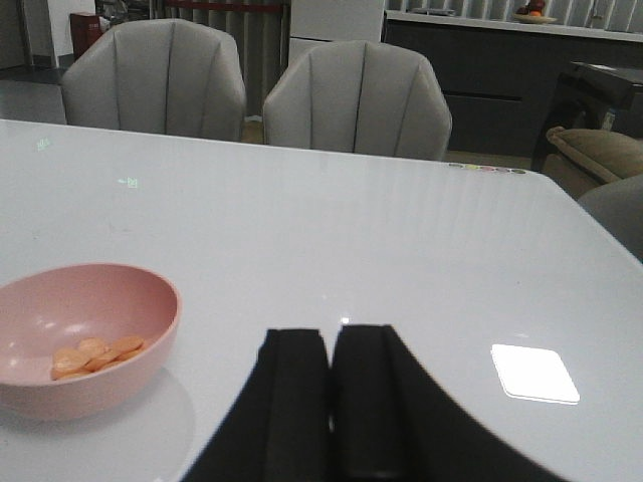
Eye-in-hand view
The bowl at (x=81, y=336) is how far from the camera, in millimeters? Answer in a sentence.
Relative to the camera, the bowl at (x=81, y=336) sits at a depth of 378 millimeters.
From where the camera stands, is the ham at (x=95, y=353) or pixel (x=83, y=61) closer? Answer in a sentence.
The nearer to the camera, of the ham at (x=95, y=353) and pixel (x=83, y=61), is the ham at (x=95, y=353).
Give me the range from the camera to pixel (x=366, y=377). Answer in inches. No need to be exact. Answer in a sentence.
The estimated depth of pixel (x=366, y=377) from the camera is 4 inches.
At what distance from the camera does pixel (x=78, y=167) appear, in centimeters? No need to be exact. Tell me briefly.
The z-distance from the camera to pixel (x=78, y=167) is 74 centimeters.
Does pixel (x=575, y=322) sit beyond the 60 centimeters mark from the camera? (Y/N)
N
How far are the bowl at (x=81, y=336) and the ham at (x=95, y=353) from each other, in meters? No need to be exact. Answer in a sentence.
A string stretched from the bowl at (x=81, y=336) to the ham at (x=95, y=353) would measure 0.03 meters.
